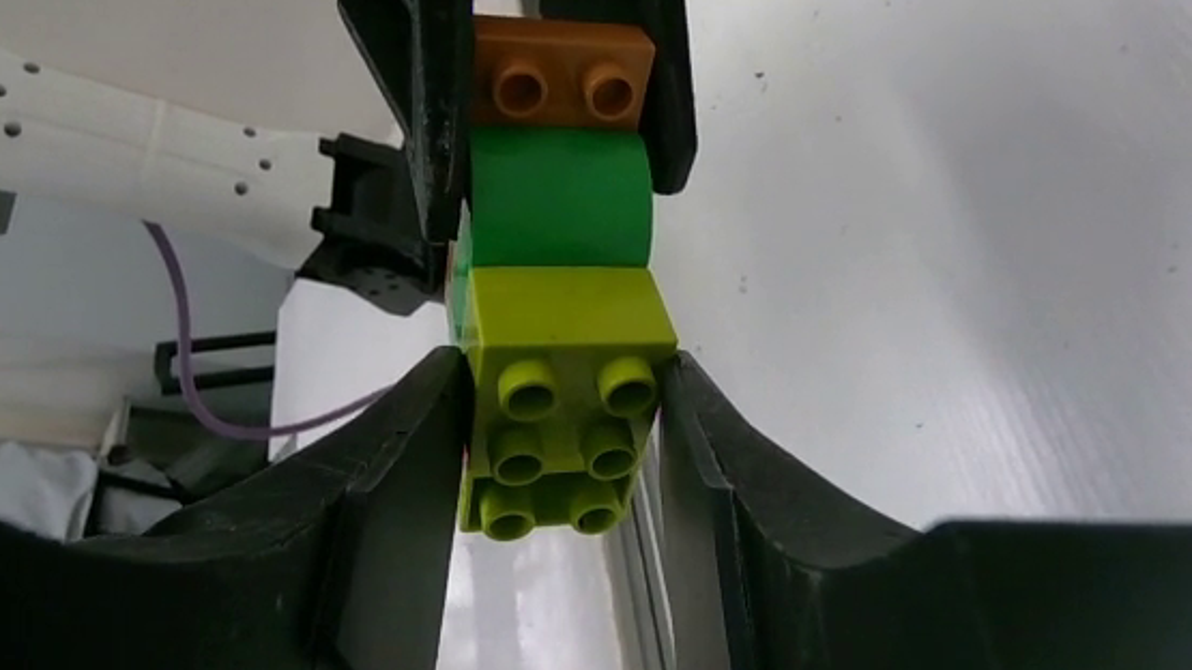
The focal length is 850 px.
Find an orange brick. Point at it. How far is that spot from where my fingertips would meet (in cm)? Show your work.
Where the fingertips would meet: at (563, 366), depth: about 14.9 cm
Orange brick: at (542, 71), depth: about 14.1 cm
Ahead = object depth - fingertip depth = 14.1 - 14.9 = -0.8 cm
Right of the fingertips: about -0.3 cm
Down from the fingertips: about -5.0 cm
Distance = sqrt(ahead^2 + right^2 + down^2) = sqrt((-0.8)^2 + (-0.3)^2 + (-5.0)^2) = 5.1 cm
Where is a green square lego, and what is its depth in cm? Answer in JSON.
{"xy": [565, 344], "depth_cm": 12.8}
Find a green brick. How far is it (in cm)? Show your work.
Position in the image: (561, 194)
Opposite edges: (471, 197), (651, 197)
Span in pixels = 651 - 471 = 180 px
True span: about 3.1 cm
Distance from the camera = focal length * true span / span in pixels = 850 * 3.1 / 180 = 14.6 cm
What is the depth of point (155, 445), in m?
2.447
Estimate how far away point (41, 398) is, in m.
2.410
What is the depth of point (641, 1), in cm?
15.0
